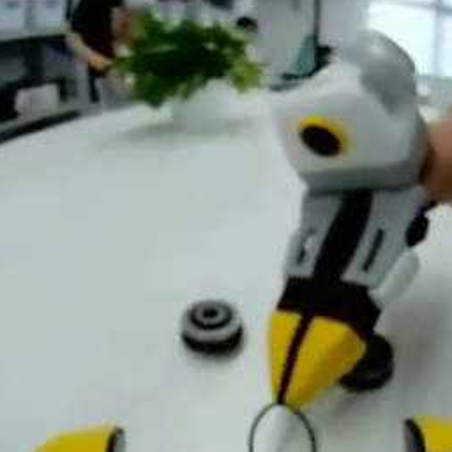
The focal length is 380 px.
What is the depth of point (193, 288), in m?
0.31
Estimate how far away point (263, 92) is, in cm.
170.7
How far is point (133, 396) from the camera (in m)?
0.21
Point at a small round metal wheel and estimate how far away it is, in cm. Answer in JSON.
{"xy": [210, 323], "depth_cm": 23.9}
